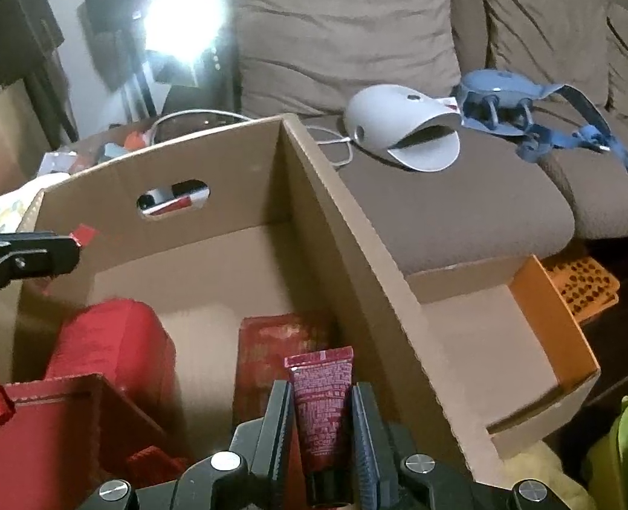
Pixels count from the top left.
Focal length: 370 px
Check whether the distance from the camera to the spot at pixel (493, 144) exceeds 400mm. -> Yes.
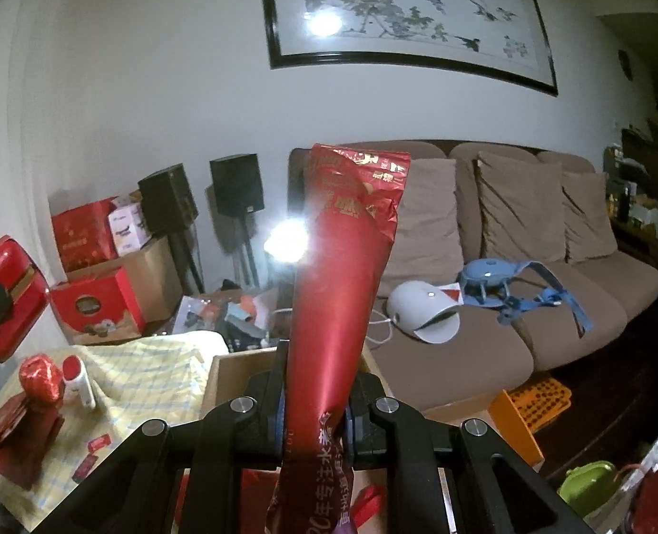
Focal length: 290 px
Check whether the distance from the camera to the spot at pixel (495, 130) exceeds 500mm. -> Yes.
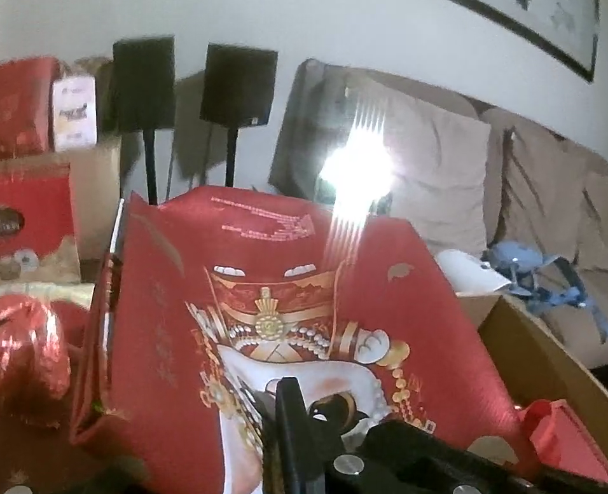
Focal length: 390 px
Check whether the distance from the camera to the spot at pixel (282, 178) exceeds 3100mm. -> No.
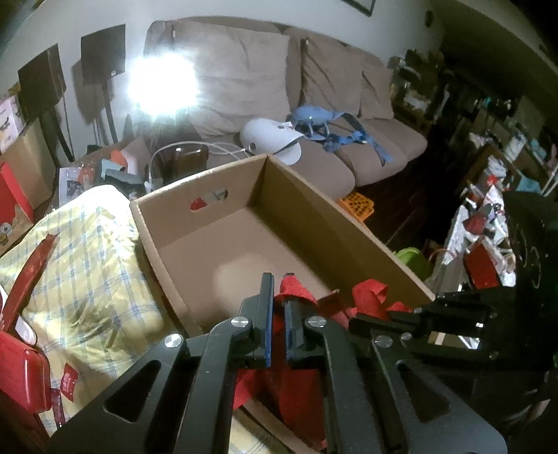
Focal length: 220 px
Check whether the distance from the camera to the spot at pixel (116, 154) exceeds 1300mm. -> No.
